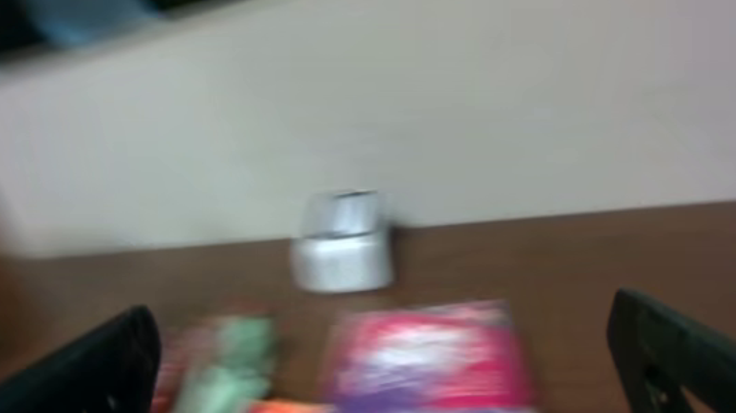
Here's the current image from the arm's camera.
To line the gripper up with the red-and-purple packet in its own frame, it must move 0.174 m down.
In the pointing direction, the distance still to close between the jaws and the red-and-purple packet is 0.153 m.
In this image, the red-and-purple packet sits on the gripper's right.
